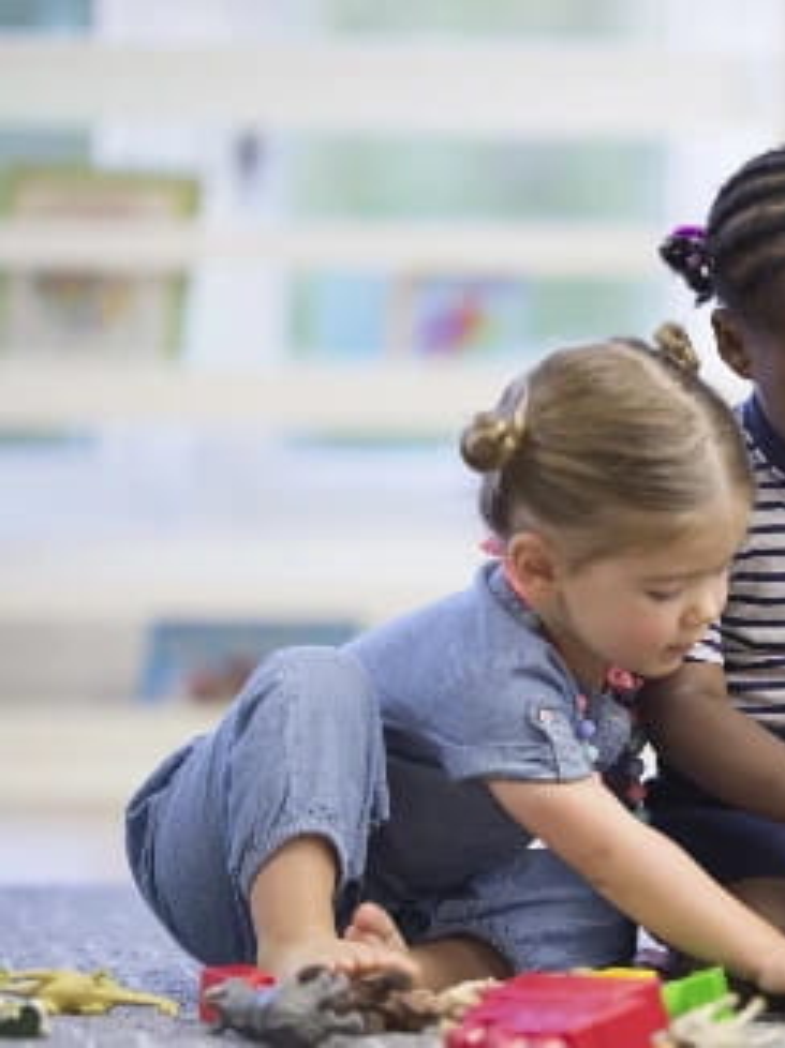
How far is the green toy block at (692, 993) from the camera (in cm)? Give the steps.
Edge pixels: (664, 1003), (729, 979)
Real span ~ 3.9 cm
Apparent span = sqrt((729 - 664)**2 + (1003 - 979)**2) = 69 px
Focal length ~ 5410 px
Distance from the camera = focal length * real span / apparent span = 5410 * 3.9 / 69 = 305.8 cm
